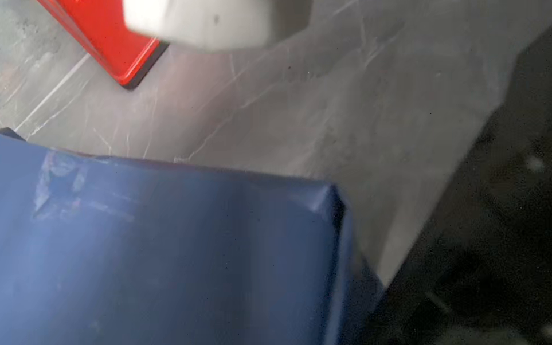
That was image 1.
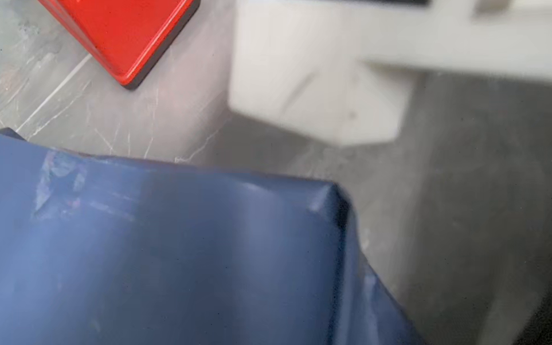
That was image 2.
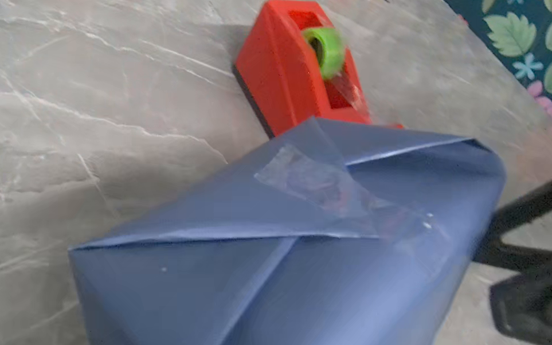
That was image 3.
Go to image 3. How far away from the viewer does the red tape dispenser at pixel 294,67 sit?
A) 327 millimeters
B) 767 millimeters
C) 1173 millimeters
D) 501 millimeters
A) 327 millimeters
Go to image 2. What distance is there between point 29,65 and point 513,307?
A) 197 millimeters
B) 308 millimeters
B) 308 millimeters
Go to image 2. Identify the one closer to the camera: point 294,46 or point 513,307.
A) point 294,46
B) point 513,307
A) point 294,46
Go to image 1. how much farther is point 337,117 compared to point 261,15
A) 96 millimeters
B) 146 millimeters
A) 96 millimeters
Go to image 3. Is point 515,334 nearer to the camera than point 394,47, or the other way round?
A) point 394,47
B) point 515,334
B) point 515,334
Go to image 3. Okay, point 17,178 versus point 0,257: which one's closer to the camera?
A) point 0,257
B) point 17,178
A) point 0,257
